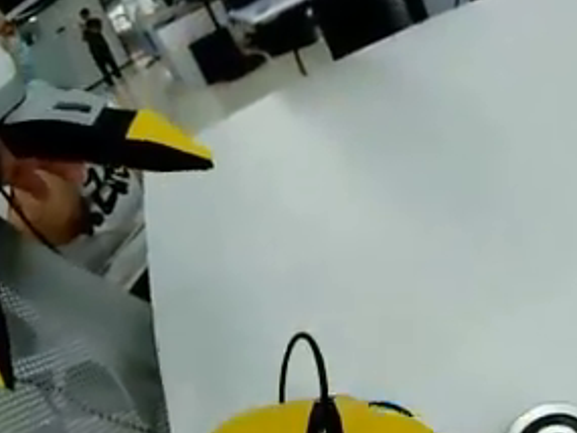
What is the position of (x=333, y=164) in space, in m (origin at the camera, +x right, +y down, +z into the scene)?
(0.037, -0.043, 0.354)

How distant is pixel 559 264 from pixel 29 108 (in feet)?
0.999

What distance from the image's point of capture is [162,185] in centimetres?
46.7

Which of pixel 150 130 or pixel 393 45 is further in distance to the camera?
pixel 393 45

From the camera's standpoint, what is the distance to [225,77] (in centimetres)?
336.2

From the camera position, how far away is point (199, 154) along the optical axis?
20.7 centimetres

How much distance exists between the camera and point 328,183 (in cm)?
33.5

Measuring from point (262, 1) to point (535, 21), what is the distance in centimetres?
48.3

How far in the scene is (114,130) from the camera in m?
0.207

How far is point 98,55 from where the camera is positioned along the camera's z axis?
14.414 ft

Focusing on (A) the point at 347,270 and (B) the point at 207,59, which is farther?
(B) the point at 207,59

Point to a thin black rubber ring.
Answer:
(302,371)

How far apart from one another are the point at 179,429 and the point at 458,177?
239 millimetres

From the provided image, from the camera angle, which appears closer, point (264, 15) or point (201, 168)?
point (201, 168)

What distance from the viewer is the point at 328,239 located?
11.17 inches

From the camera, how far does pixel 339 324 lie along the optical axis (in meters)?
0.226

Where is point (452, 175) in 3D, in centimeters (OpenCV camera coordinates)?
(11.4, -2.8, 28.2)

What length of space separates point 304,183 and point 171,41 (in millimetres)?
3399
